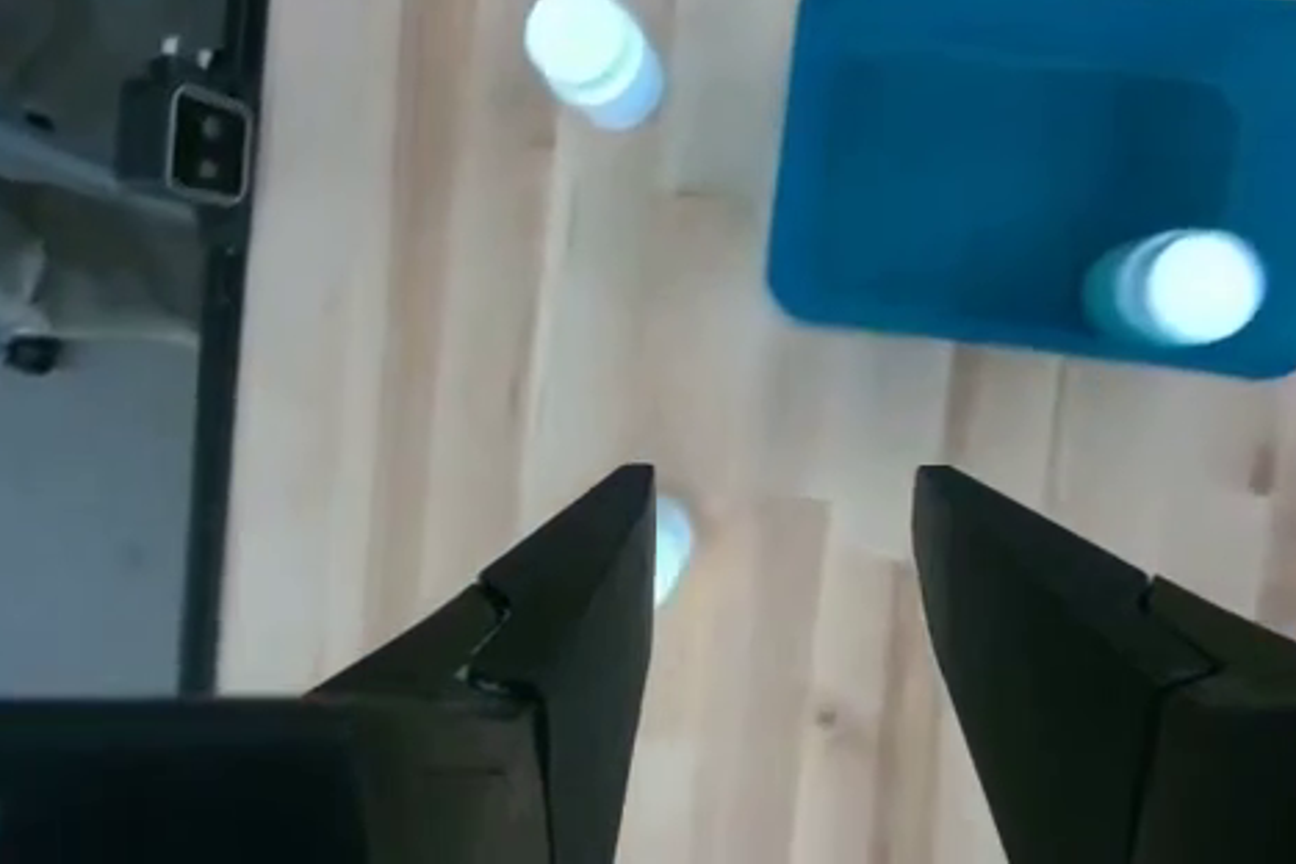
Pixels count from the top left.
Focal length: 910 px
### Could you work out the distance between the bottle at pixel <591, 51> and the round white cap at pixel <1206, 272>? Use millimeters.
Best guess: 221 millimeters.

